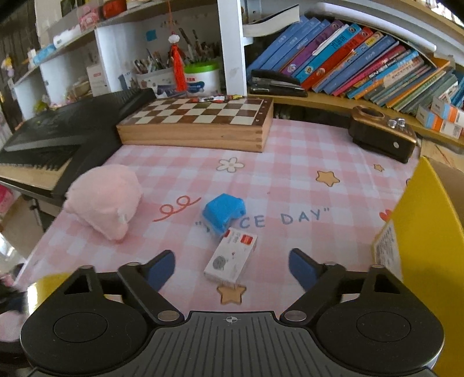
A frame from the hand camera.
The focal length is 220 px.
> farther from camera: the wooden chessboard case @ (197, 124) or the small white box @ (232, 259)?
the wooden chessboard case
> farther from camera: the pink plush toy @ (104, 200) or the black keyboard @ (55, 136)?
the black keyboard
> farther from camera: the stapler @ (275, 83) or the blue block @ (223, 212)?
the stapler
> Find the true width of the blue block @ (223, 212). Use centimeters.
3.1 cm
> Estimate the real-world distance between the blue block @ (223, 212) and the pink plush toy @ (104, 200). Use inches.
4.9 in
